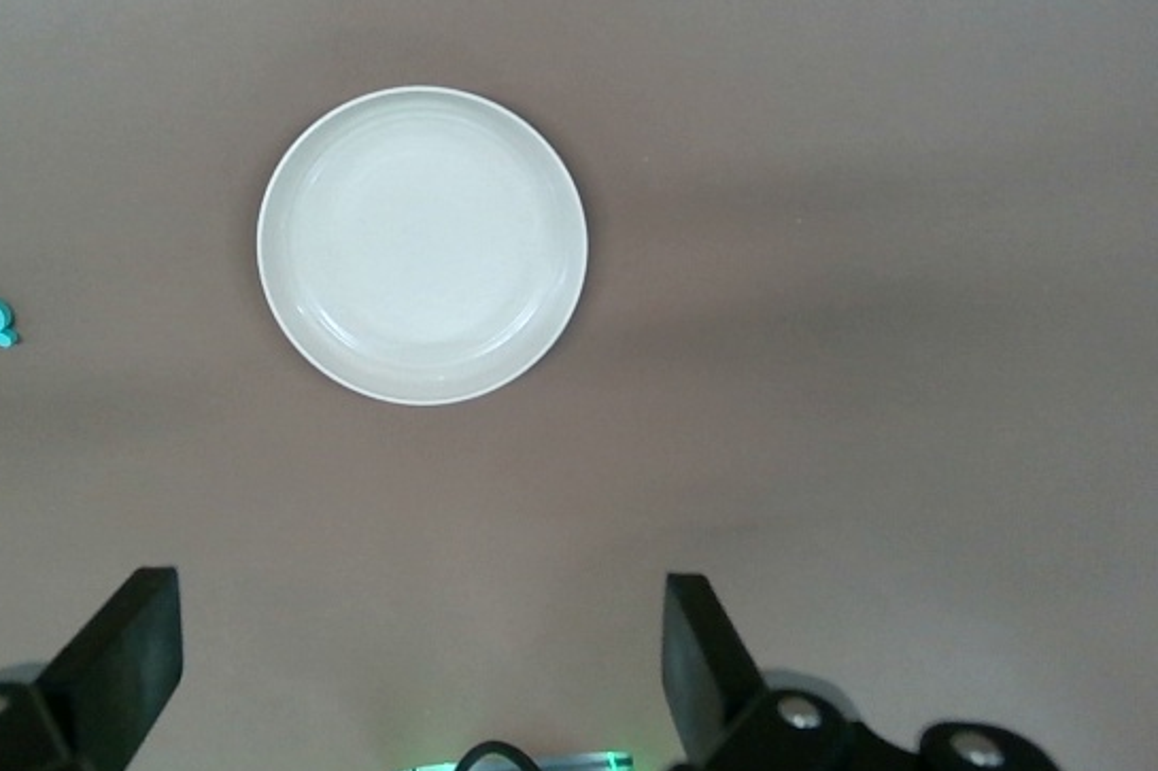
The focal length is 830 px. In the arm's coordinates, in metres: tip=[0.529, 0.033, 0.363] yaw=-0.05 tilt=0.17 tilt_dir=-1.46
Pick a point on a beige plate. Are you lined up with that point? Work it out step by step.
Beige plate: pixel (426, 249)
Where the gripper would land: (443, 227)
Offset right in the image ≈ -0.011 m
Offset up in the image ≈ -0.014 m
Image right, in the arm's axes = (cos(yaw), sin(yaw)) = (cos(-0.05), sin(-0.05)) = (0.999, -0.050)
Image up, in the arm's axes = (-sin(yaw), cos(yaw)) = (0.050, 0.999)
Move = offset right · image right + offset up · image up = -0.011 · (0.999, -0.050) + (-0.014) · (0.050, 0.999) = (-0.012, -0.013) m
Goal = tip + move = (0.529, 0.033) + (-0.012, -0.013) = (0.517, 0.020) m
Length of the move = √((-0.012)² + (-0.013)²) = 0.018 m
Lined up (within 0.02 m)? 0.018 < 0.02, so yes
